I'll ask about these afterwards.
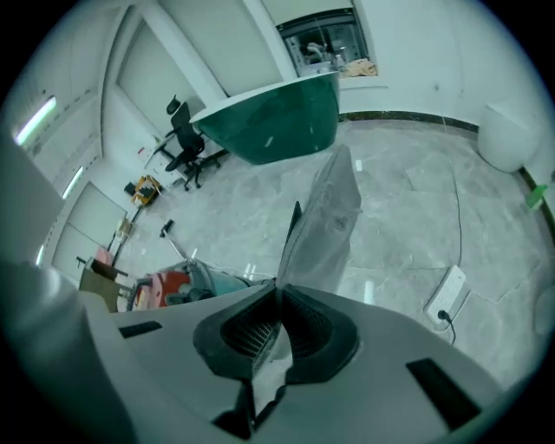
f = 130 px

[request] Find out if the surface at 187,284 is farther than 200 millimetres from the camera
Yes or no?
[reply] Yes.
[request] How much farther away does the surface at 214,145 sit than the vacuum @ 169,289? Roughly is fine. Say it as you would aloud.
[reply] One thousand five hundred sixteen millimetres.
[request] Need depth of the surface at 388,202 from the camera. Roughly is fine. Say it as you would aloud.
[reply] Five hundred twenty-two millimetres.
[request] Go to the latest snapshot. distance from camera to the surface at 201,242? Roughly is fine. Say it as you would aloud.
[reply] Nine hundred twenty-five millimetres.
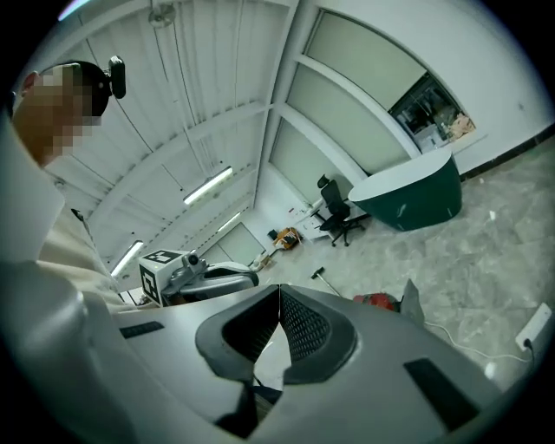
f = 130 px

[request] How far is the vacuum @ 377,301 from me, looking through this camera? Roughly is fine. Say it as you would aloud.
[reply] Four hundred eighty-one millimetres.
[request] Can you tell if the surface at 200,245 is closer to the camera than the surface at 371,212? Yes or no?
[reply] No.
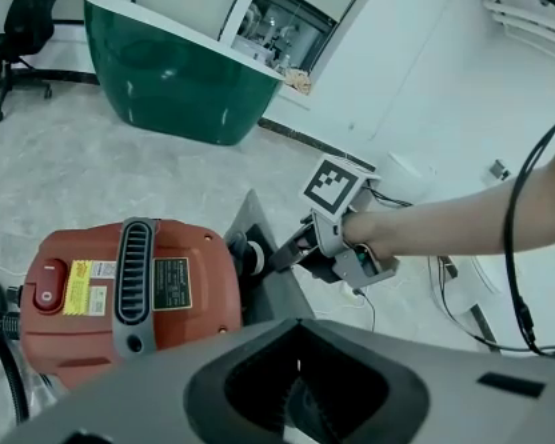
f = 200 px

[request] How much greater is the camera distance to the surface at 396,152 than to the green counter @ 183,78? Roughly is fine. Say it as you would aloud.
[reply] One thousand four hundred ten millimetres.
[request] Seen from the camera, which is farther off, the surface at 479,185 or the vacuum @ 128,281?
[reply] The surface at 479,185.
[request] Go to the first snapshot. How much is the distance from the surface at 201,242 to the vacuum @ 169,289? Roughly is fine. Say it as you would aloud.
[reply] Seven hundred ninety-three millimetres.
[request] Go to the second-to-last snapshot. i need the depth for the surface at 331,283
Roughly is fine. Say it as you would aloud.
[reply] One thousand five hundred forty-one millimetres.
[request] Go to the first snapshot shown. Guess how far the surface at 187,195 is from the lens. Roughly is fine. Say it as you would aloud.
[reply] One thousand six hundred twenty-six millimetres.
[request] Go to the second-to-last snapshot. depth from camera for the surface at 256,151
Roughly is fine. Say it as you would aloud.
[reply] Three thousand two hundred fourteen millimetres.
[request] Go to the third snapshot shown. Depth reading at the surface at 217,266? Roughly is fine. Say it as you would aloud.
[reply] Two hundred thirty-seven millimetres.
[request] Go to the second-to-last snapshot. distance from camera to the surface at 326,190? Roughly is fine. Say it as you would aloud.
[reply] Two thousand four hundred sixty-two millimetres.
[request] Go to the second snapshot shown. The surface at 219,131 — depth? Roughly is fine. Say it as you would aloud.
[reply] One thousand eight hundred eighty-five millimetres.
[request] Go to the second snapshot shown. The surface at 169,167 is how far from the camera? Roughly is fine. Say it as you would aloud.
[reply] One thousand six hundred ninety-two millimetres.
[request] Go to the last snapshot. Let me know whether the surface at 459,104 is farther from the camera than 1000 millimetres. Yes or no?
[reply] Yes.
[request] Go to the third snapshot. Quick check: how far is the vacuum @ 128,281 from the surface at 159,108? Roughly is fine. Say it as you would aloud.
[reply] One thousand one hundred forty-seven millimetres.
